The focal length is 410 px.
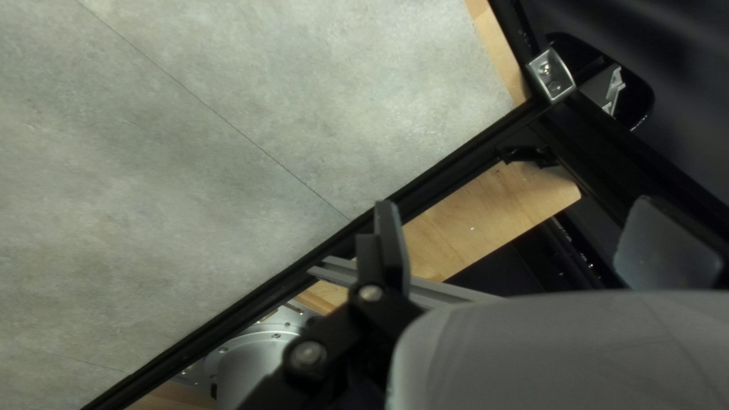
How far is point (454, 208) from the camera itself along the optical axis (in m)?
0.37

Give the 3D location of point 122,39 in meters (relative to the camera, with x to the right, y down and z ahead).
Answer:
(-0.129, -0.091, 0.221)

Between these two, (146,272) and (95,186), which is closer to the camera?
(95,186)

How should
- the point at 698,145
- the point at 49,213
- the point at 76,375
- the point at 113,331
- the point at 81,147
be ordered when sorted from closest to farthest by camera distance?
the point at 81,147 → the point at 49,213 → the point at 113,331 → the point at 76,375 → the point at 698,145

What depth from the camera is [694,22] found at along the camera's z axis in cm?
53.4

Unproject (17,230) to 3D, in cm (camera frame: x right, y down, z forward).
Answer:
(-24.3, 1.6, 28.8)

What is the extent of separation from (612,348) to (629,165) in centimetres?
20.1

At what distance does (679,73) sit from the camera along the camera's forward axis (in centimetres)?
55.9

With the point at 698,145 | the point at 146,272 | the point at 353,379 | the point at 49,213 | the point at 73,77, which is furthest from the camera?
the point at 698,145

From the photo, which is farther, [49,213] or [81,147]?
[49,213]

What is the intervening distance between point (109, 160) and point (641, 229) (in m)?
0.29

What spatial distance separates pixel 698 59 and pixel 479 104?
17.84 inches

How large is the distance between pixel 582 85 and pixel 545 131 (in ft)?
0.13

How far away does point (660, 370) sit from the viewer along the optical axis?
6.7 cm

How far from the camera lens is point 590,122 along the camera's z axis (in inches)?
10.32

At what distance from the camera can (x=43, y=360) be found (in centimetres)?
38.6

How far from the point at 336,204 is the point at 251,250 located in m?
0.08

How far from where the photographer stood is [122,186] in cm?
28.1

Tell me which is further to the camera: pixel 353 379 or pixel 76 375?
pixel 76 375

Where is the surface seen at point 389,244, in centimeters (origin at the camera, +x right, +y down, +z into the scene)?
(0.8, 1.1, 12.2)

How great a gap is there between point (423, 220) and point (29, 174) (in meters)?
0.29

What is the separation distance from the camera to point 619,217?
0.23 m

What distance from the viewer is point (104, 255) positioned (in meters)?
0.32
